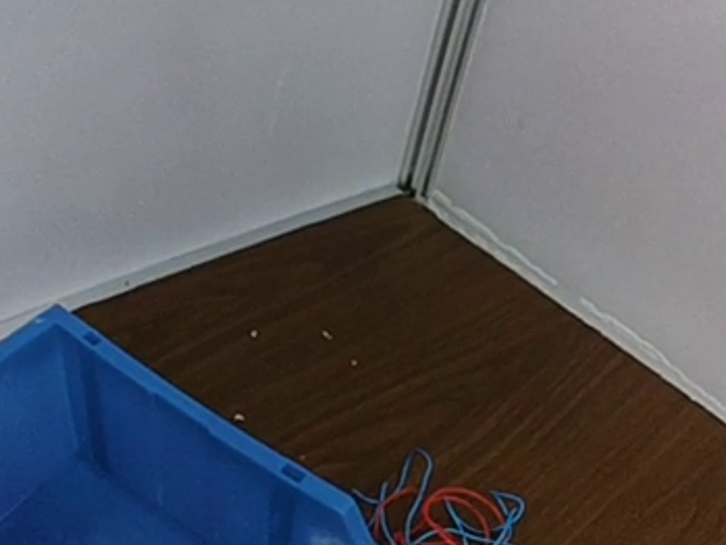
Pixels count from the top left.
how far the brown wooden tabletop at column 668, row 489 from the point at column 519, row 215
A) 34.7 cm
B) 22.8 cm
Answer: A
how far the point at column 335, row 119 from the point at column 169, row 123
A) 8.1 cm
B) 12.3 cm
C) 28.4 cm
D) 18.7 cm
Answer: D
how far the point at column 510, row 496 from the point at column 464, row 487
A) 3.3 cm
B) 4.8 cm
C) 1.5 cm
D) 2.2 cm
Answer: A
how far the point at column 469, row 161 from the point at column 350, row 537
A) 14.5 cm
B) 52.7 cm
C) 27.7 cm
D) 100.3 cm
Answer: B
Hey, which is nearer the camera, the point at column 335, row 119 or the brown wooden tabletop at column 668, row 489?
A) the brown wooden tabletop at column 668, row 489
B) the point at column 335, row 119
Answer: A
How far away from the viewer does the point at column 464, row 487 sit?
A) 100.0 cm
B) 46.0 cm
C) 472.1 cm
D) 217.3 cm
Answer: B
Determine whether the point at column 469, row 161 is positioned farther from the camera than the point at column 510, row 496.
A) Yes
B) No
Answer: A
